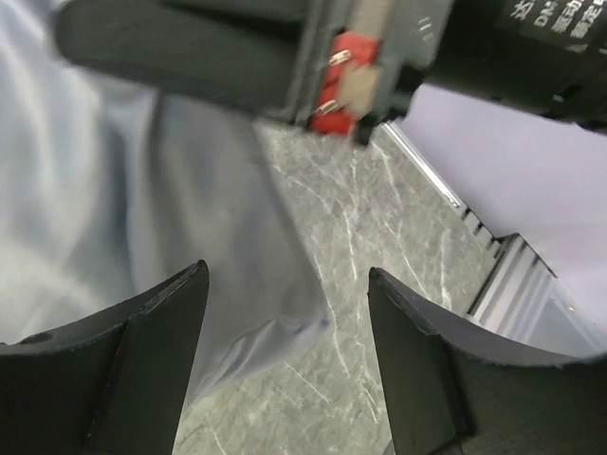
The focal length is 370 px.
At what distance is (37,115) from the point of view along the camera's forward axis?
33.5cm

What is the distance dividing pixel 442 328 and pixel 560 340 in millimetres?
567

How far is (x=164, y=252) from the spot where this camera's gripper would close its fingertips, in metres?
0.23

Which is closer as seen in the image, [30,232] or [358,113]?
[358,113]

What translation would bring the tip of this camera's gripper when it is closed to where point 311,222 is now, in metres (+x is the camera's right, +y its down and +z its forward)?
(0.017, -0.026, 0.269)

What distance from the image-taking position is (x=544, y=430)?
0.05 m

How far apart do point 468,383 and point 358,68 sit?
60 mm

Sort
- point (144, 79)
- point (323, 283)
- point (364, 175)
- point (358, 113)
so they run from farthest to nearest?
point (364, 175), point (323, 283), point (144, 79), point (358, 113)

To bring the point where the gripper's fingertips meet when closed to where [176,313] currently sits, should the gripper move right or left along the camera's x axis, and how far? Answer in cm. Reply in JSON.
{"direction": "left", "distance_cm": 3.2}

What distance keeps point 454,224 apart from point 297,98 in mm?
479

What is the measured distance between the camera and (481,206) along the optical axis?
1.815ft

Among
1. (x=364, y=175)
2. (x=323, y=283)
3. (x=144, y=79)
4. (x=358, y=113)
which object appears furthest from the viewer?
(x=364, y=175)

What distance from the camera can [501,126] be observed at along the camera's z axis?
467 mm

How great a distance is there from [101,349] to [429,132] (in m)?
0.54

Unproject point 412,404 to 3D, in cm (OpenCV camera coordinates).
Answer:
(2.8, 4.4, 9.2)

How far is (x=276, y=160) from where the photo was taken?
1.387 feet

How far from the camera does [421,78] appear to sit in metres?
0.07

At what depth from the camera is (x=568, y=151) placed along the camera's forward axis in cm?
43.4

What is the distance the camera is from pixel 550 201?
487 mm

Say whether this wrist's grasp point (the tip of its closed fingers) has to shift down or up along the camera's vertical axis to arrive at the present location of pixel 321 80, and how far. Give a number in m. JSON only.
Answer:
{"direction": "up", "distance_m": 0.048}

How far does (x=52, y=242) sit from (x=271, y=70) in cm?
30.7

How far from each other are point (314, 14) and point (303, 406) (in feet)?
1.16

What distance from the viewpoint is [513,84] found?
0.09 meters

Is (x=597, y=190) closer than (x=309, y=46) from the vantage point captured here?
No

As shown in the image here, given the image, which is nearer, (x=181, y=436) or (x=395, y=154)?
(x=181, y=436)

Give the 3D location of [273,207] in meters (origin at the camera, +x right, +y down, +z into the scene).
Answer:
(-0.031, -0.025, 0.403)

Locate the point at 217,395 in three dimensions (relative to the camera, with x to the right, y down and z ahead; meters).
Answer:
(-0.075, 0.148, 0.329)
